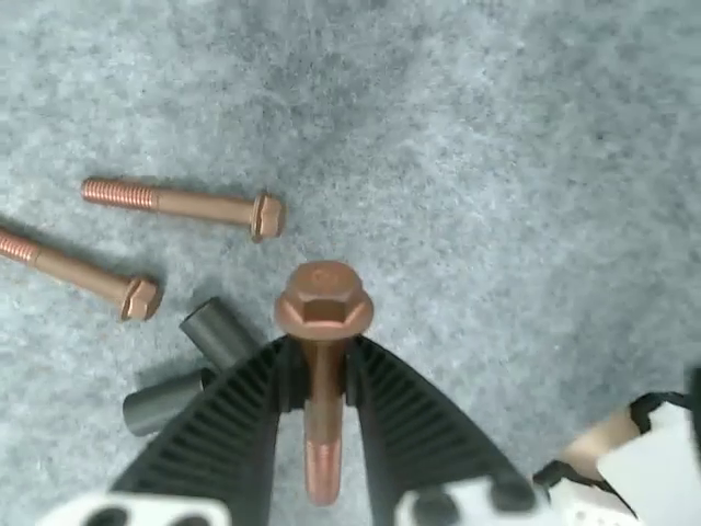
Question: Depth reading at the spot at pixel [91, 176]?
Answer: 19.0 centimeters, roughly.

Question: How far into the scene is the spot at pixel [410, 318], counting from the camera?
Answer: 20.9 centimeters.

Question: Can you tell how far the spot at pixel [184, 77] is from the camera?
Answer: It's about 18.4 centimeters away.

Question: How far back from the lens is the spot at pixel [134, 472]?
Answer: About 8.0 centimeters.

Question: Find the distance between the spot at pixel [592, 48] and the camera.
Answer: Roughly 18.9 centimeters.

